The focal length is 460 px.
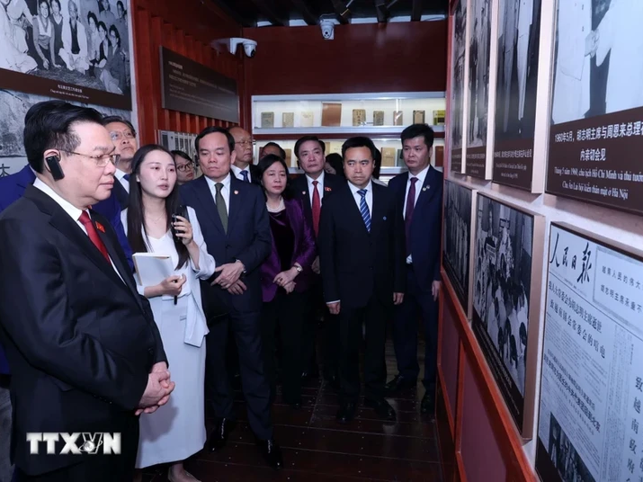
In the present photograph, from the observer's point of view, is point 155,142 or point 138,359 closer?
point 138,359

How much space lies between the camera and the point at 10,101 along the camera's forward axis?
2.52 meters

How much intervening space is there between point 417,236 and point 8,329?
241 cm

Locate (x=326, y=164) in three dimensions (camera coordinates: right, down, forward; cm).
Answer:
(6, -86, 514)

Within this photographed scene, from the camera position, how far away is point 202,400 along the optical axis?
2425 millimetres

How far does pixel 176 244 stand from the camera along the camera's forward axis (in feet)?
7.53

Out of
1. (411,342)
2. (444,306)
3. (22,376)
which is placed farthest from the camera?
(411,342)

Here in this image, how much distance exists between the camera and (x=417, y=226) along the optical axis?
3.14 m

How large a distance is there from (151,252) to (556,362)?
189 cm

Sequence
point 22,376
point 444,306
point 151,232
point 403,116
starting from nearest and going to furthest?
point 22,376, point 151,232, point 444,306, point 403,116

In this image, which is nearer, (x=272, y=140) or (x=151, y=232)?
(x=151, y=232)

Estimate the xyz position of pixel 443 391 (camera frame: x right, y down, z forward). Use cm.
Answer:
(72, 88, 268)

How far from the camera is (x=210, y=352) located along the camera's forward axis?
2.72m

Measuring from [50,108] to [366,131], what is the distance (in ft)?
16.0

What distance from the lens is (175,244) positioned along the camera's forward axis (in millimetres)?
2296

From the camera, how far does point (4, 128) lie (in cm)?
247

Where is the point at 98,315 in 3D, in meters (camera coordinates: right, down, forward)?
(-0.71, 0.24, 1.48)

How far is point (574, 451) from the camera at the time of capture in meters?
0.73

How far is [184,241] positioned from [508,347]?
1.66 metres

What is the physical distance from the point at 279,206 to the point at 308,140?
79 centimetres

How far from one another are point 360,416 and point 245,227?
157 centimetres

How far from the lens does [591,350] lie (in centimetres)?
66
